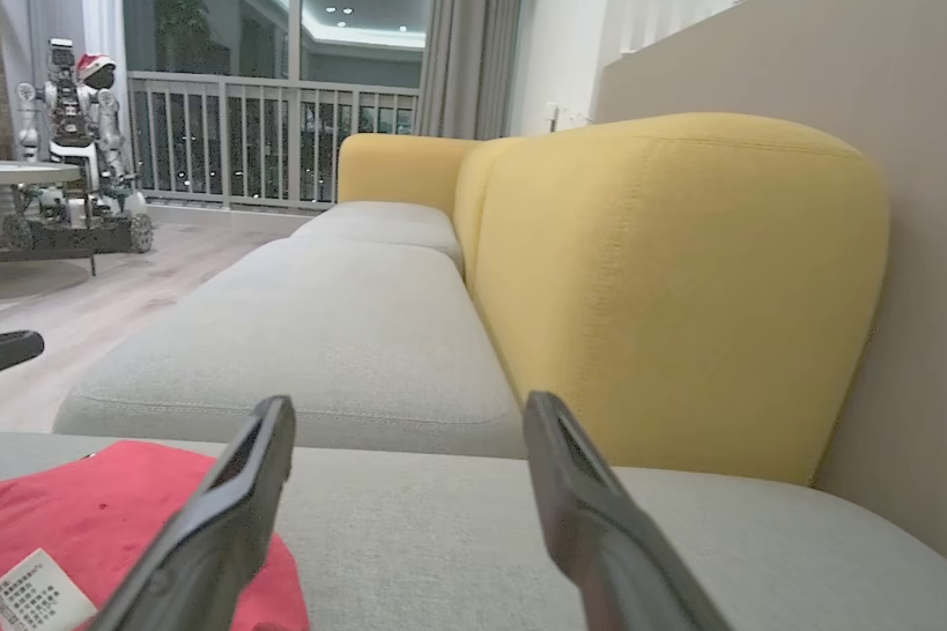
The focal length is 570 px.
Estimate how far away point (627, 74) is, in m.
1.474
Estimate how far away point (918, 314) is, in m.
0.536
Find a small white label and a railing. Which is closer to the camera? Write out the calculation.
Small white label: at (36, 600), depth ≈ 19.9 cm
Railing: at (227, 155), depth ≈ 398.2 cm
Comparison: 19.9 < 398.2
Closer to the camera: small white label
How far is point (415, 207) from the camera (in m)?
2.603
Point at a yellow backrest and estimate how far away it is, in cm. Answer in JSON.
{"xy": [683, 242], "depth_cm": 54.4}
